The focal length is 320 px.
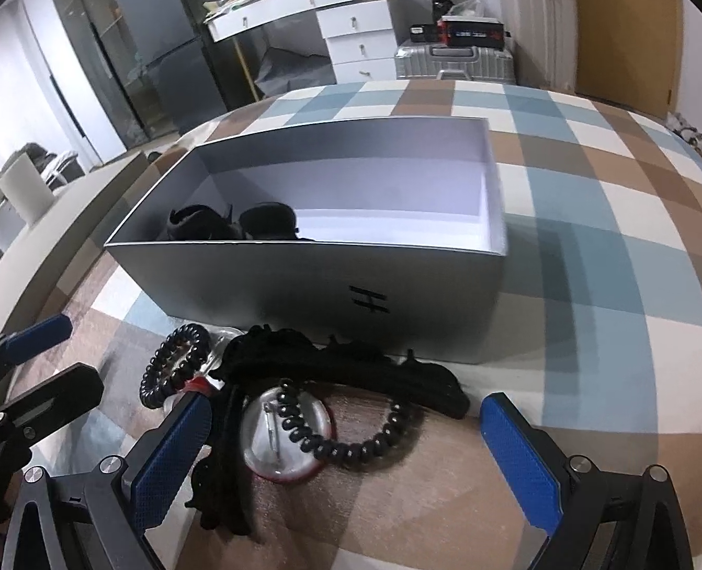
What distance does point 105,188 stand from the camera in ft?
0.900

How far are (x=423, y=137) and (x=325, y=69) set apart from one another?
1.748m

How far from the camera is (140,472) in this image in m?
0.057

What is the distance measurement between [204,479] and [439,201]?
18.7 cm

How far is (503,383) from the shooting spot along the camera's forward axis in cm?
12.0

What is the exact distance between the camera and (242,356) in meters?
0.127

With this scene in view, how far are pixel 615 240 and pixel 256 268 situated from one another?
207 millimetres

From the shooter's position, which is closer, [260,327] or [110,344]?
[260,327]

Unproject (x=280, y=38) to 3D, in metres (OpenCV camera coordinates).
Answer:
(-0.449, -1.619, 1.615)

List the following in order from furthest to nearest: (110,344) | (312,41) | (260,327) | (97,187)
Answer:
(312,41) → (97,187) → (110,344) → (260,327)

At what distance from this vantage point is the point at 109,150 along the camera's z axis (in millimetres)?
2168

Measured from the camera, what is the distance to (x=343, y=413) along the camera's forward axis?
0.415ft

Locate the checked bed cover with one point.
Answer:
(626, 305)

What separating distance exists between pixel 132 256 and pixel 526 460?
0.182 metres

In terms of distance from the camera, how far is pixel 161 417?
0.453 ft

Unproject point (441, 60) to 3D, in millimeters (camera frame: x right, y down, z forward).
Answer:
(352, -879, 998)

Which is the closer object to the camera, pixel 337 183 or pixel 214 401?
pixel 214 401

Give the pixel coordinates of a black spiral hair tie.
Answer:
(354, 435)

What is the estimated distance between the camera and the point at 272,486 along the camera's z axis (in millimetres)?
110
